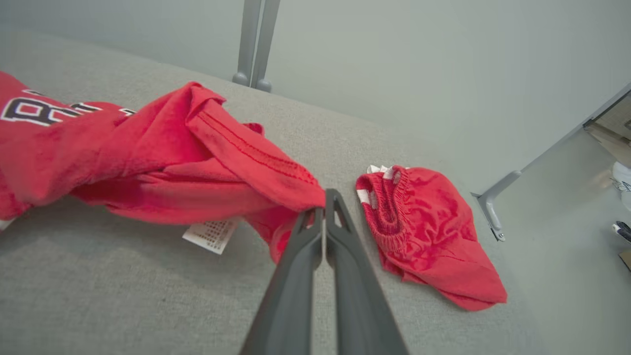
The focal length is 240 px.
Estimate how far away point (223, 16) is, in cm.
56.9
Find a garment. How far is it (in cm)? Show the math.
Pixel: (419, 216)
Edge pixels: (395, 166), (454, 301)
Size in pixels = √((454 − 395)² + (301 − 166)²) = 147 px
Physical size ≈ 16.0 cm
Depth = focal length × physical size ÷ size in pixels = 240 × 16.0 ÷ 147 = 26.1 cm
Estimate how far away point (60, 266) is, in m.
0.17
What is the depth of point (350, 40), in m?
0.62
